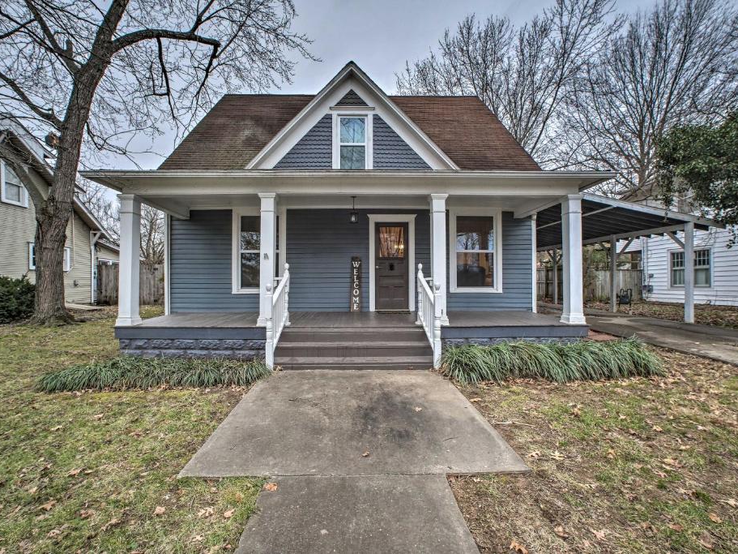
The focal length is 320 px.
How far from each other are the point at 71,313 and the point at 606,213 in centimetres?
1574

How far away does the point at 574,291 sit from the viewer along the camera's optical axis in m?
5.86

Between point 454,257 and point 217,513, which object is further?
point 454,257

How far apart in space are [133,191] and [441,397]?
19.6ft

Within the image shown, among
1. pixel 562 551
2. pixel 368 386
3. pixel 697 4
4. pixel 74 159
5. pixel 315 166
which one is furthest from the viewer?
pixel 697 4

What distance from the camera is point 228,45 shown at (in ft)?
25.3

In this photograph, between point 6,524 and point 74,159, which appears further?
point 74,159

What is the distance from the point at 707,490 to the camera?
254cm

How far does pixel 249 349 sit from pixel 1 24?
6.34 m

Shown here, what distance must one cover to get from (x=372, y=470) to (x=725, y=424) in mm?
3844

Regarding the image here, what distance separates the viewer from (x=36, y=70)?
5613 millimetres

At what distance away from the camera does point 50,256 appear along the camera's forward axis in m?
8.37

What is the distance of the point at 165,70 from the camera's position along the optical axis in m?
8.05

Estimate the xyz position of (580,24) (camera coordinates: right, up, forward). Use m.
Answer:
(8.67, 10.37, 13.54)

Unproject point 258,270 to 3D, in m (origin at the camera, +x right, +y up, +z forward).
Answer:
(-2.61, 0.16, 7.53)

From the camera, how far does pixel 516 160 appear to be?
784 centimetres

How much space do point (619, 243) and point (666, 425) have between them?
21063 millimetres

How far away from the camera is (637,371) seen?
16.6 feet

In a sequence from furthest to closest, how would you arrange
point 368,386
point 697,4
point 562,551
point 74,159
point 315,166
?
1. point 697,4
2. point 74,159
3. point 315,166
4. point 368,386
5. point 562,551

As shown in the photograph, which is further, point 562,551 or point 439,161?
point 439,161

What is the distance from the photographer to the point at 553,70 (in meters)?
14.4

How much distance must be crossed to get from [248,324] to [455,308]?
456 centimetres

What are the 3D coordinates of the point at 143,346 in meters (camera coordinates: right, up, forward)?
(-3.81, -1.17, 5.34)
